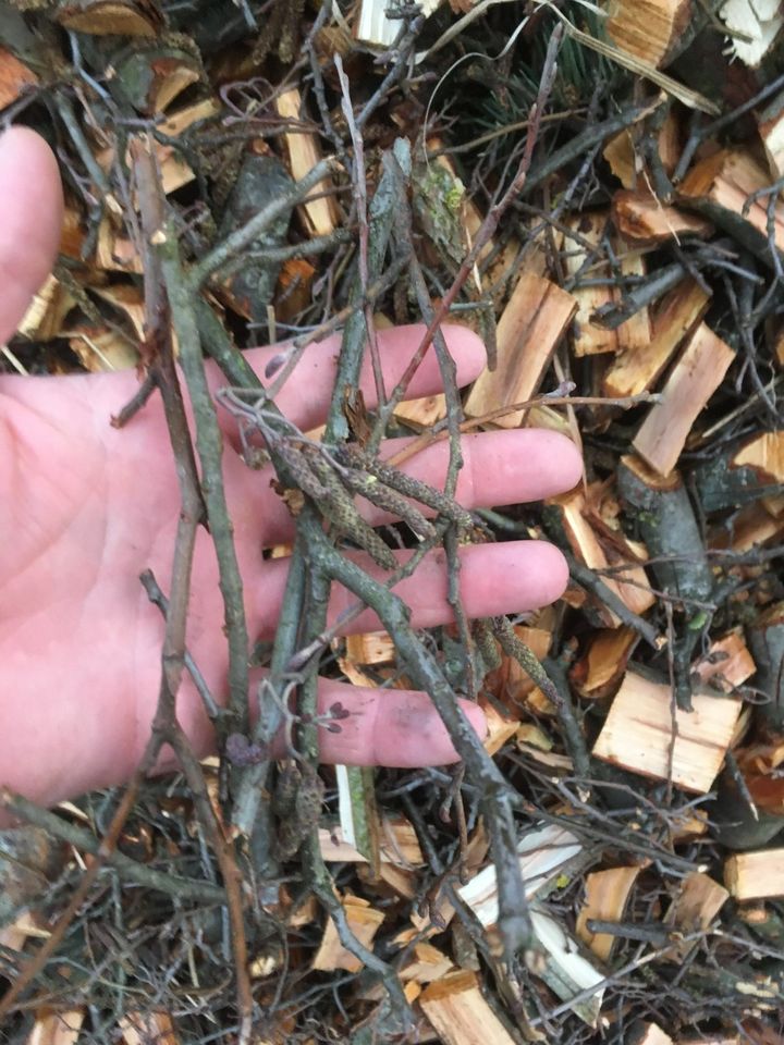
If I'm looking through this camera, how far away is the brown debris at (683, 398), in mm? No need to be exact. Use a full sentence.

From the lens, the brown debris at (683, 398) is about 316 mm away.

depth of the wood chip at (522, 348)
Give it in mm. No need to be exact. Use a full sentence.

The z-distance from the camera to the wood chip at (522, 348) is 308 mm.

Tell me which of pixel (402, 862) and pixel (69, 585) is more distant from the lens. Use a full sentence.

Between pixel (69, 585) and pixel (402, 862), the one that lies farther from the camera is pixel (402, 862).

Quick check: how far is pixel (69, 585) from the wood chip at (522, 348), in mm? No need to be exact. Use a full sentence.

A straight line from pixel (69, 585) to the wood chip at (522, 348) would be 135 mm long.

